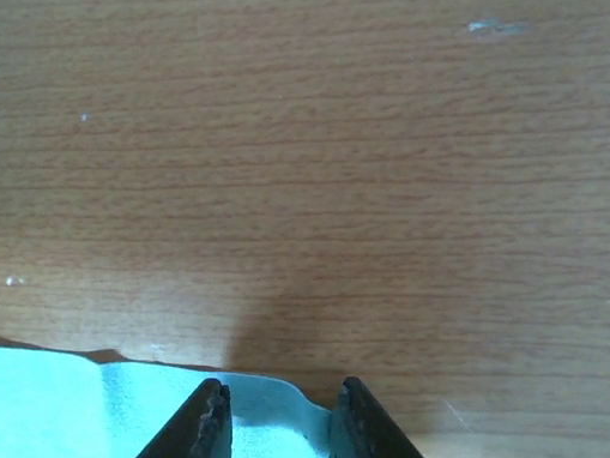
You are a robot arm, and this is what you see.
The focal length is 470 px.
> Looking at this photo, is the spot at (324, 401) or the spot at (372, 420) farther from where the picture was taken? Answer in a sentence.
Of the spot at (324, 401) and the spot at (372, 420), the camera is farther from the spot at (324, 401).
